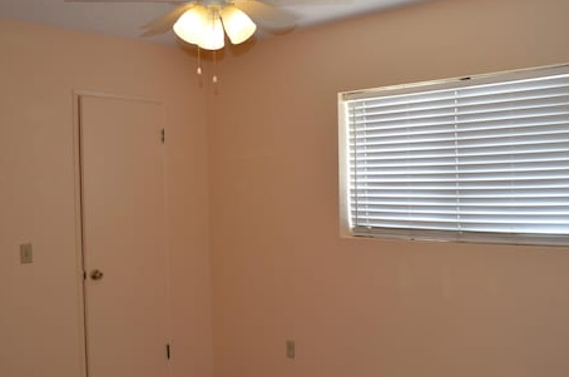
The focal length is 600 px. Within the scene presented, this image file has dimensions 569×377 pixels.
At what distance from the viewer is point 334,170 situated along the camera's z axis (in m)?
3.86

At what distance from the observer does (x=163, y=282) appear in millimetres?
4366

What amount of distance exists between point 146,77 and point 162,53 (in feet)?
0.76

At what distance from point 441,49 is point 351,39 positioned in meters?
0.63

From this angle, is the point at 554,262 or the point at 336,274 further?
the point at 336,274

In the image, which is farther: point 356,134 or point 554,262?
point 356,134

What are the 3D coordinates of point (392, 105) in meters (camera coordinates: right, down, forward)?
(0.65, -0.50, 3.62)

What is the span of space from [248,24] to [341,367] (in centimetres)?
240

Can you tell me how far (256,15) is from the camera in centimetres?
237

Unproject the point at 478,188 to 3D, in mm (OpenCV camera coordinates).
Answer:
(1062, 0, 3260)

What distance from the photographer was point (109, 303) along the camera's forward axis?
4.07m

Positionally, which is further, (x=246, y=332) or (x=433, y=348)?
(x=246, y=332)

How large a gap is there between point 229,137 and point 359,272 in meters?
1.48

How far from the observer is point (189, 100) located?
4553 mm

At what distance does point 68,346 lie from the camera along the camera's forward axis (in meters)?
3.87

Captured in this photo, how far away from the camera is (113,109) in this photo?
4092 mm

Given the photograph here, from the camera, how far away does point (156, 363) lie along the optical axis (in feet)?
14.1

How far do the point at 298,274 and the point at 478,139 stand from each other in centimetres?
151

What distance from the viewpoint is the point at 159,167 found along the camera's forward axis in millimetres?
4353

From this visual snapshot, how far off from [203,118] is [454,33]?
2090 mm

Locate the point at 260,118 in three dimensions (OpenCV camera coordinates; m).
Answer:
(-0.17, -0.50, 4.27)
